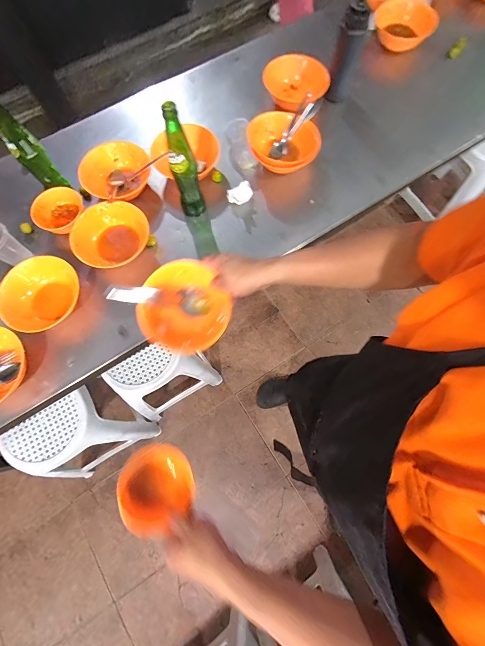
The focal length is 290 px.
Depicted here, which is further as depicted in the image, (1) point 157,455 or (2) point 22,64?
(2) point 22,64

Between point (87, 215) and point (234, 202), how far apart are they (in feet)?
1.018

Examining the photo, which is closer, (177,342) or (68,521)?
(177,342)

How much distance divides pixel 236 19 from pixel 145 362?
253.8 cm

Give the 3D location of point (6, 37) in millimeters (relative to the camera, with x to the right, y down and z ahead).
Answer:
(-1293, -1561, 1612)

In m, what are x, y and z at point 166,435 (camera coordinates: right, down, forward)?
(-0.333, 0.496, 1.293)

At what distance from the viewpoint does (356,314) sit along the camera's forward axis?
4.667 feet

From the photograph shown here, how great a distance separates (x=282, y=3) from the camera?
1923 mm

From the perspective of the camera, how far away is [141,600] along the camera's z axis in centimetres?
118.3

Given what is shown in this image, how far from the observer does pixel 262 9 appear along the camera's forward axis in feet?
6.706

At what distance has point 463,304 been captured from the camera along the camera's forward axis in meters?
0.207

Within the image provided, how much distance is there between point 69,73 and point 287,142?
6.640ft

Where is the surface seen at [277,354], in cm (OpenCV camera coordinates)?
(16.7, 15.4, 142.3)

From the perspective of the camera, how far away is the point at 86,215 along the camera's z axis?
604 mm

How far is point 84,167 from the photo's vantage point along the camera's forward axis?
68.0 cm

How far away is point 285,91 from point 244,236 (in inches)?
17.67

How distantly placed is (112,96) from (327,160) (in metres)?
2.150

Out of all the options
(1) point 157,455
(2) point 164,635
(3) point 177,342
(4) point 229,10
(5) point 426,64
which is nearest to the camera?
(1) point 157,455

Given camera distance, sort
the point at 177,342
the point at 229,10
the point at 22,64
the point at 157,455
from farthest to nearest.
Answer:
1. the point at 229,10
2. the point at 22,64
3. the point at 177,342
4. the point at 157,455

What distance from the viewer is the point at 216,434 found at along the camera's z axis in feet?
4.332

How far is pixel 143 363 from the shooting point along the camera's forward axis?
951 mm

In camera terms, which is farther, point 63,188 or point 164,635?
point 164,635

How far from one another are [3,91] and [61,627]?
2.690m
